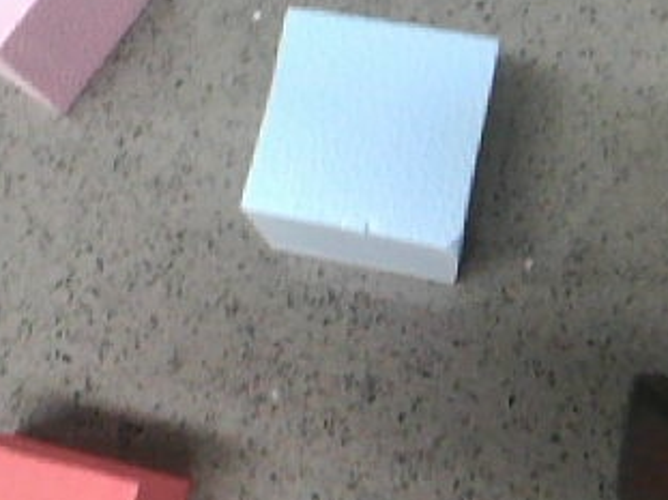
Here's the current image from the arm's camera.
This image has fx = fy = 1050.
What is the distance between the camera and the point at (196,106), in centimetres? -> 35.2 centimetres
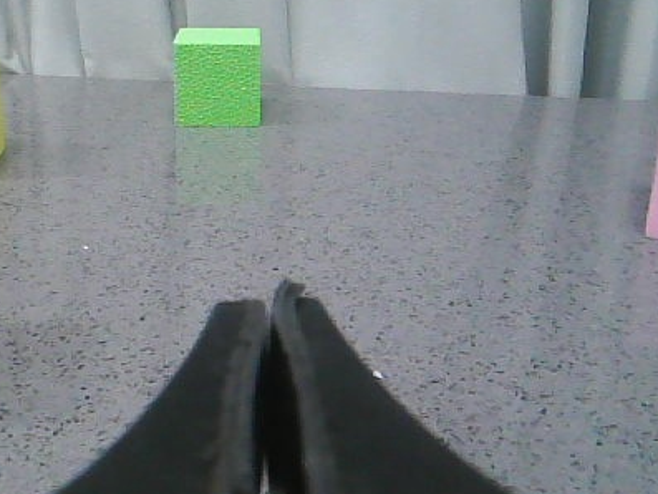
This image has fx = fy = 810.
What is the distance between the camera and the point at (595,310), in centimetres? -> 35.0 centimetres
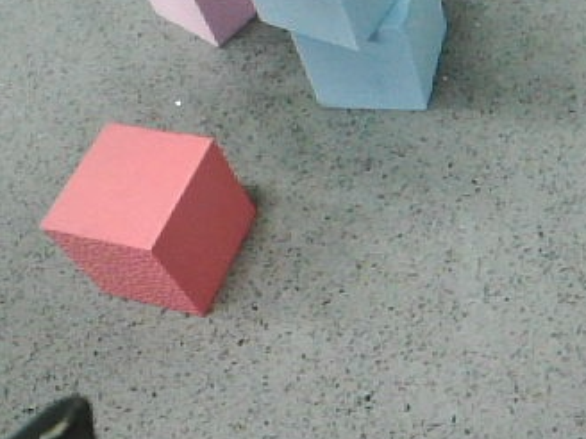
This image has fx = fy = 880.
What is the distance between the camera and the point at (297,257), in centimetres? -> 42.6 centimetres
